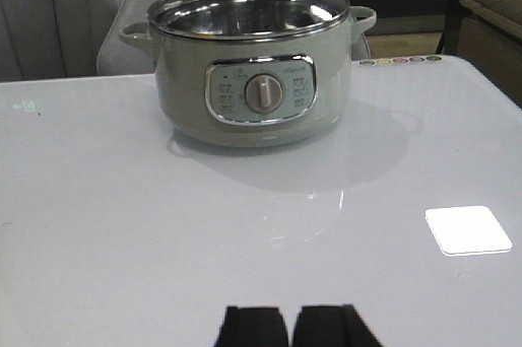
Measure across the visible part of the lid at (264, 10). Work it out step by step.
Physical span ≈ 23.4 cm
Edges: (148, 17), (348, 6)
Span in the image = √((348 − 148)² + (17 − 6)²) = 200 px
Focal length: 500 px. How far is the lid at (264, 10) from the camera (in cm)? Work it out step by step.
Distance = focal length × physical span / span in the image = 500 × 23.4 / 200 = 58.5 cm
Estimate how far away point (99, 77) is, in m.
0.82
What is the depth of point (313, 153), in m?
0.60
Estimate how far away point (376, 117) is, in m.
0.68
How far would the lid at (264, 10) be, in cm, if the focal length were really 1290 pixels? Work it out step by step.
Distance = focal length × physical span / span in the image = 1290 × 23.4 / 200 = 150.9 cm
